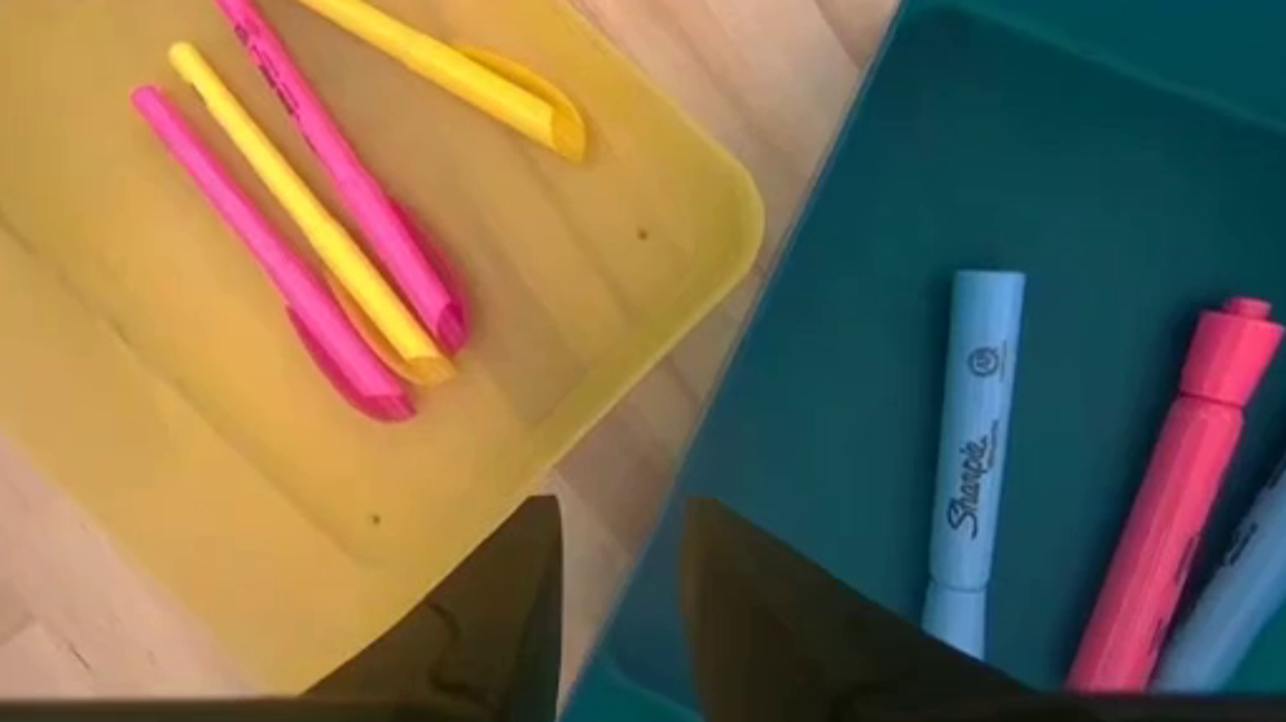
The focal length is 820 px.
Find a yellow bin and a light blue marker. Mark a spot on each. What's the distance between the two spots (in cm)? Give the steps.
Yellow bin: pixel (695, 237), depth ≈ 25.2 cm
Light blue marker: pixel (977, 449), depth ≈ 23.3 cm
Difference in the image plane ≈ 10.1 cm
Depth difference = 25.2 - 23.3 = 1.9 cm
Distance = sqrt(difference in the image plane^2 + depth difference^2) = sqrt(10.1^2 + 1.9^2) = 10.3 cm
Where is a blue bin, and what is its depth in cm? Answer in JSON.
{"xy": [859, 265], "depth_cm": 24.6}
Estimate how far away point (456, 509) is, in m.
0.279
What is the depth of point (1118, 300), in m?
0.236
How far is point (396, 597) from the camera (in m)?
0.288
